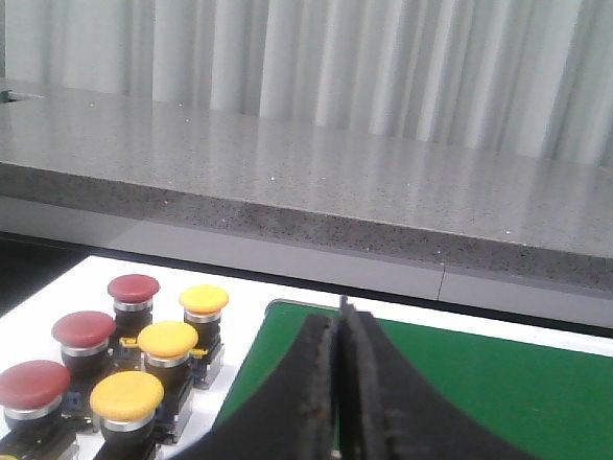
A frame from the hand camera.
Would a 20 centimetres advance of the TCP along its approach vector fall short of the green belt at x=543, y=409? no
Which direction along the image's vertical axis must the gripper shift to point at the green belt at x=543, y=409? down
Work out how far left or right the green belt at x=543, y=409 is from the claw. 13.7 centimetres right
